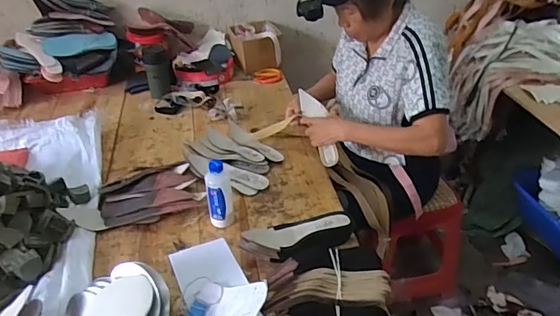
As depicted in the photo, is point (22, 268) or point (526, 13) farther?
point (526, 13)

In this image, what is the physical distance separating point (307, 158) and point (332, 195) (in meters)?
0.173

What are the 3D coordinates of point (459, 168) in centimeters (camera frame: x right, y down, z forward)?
(88.9, 5.4, 221.8)

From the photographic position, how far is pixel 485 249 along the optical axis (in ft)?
6.383

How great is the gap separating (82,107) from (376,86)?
1037 millimetres

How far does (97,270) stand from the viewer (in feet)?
3.209

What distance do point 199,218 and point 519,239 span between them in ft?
4.831

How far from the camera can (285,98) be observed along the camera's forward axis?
1.605m

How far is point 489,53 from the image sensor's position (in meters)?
1.671

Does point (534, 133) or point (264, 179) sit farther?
point (534, 133)

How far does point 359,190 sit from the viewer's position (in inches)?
50.38

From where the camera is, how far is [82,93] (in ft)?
5.571

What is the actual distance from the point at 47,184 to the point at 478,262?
5.316 ft

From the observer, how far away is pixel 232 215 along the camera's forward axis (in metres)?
1.088

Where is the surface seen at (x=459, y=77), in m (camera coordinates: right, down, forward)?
(0.712, -0.320, 1.772)

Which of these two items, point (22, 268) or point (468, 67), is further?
point (468, 67)

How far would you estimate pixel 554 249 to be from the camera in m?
1.722

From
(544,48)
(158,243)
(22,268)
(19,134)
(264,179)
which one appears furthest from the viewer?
(544,48)

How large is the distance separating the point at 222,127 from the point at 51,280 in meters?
0.667

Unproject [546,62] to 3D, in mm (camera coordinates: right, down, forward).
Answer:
(964, -346, 1618)

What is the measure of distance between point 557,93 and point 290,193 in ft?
3.439

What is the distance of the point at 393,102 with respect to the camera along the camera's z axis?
116.8 cm

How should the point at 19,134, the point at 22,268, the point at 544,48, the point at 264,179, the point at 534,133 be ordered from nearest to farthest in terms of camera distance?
the point at 22,268 < the point at 264,179 < the point at 19,134 < the point at 544,48 < the point at 534,133
